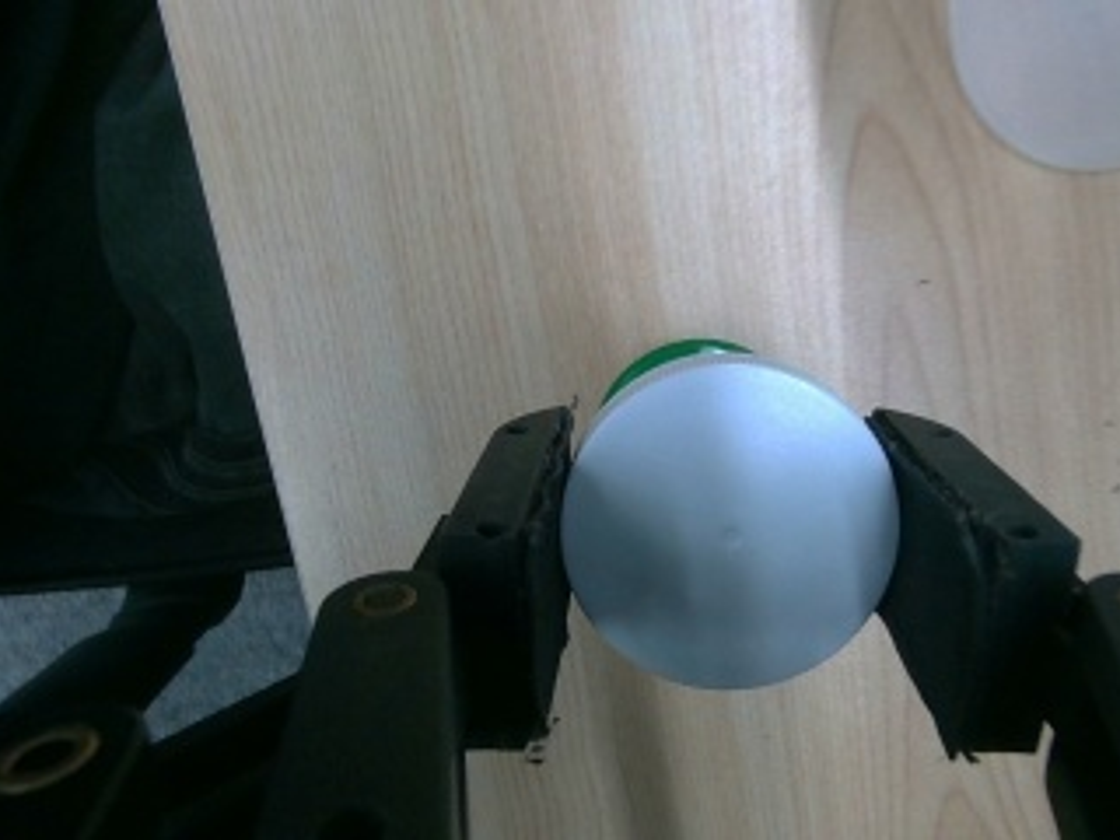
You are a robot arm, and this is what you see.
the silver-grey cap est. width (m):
0.039
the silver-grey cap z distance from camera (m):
0.086
